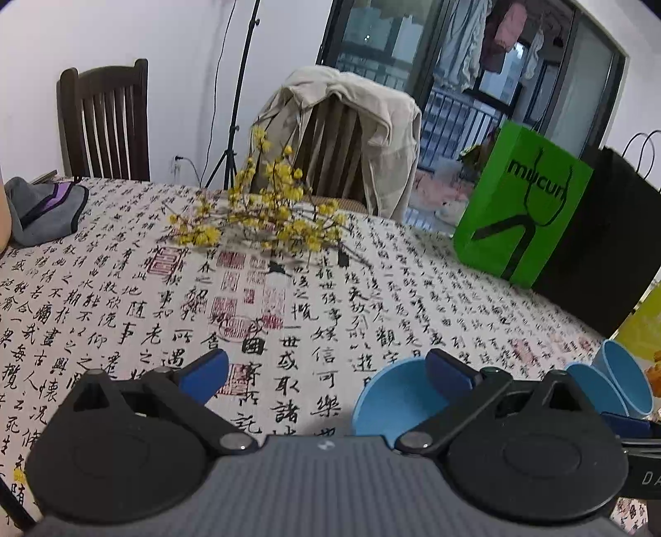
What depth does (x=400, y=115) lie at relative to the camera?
0.988m

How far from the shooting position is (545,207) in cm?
43.2

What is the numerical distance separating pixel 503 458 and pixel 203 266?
37.2cm

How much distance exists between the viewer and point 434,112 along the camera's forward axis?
3.213 metres

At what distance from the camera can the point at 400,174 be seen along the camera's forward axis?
3.667 feet

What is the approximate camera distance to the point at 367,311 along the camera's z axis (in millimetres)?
373

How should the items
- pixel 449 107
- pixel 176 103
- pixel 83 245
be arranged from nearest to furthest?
pixel 83 245, pixel 176 103, pixel 449 107

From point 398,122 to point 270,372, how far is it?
3.330 ft

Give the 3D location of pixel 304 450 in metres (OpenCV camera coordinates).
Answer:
(-0.005, 0.036, 0.057)

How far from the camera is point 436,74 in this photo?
2066 mm

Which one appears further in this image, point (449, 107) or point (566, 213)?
point (449, 107)

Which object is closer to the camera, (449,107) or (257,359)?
(257,359)

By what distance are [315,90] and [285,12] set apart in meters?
0.761

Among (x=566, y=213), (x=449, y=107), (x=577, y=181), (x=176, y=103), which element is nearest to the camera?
(x=577, y=181)

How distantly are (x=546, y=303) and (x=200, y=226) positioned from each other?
2.091 feet

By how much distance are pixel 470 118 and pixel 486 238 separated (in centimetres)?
372.6

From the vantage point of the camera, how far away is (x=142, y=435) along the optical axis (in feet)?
0.173

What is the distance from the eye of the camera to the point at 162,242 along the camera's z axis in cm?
37.8

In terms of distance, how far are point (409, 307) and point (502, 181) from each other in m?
0.269

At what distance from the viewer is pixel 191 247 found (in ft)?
1.266

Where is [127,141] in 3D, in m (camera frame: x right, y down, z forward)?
(-0.650, -0.435, 0.779)

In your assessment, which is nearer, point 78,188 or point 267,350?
point 267,350

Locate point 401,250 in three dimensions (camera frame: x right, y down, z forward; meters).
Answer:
(0.123, -0.041, 0.510)
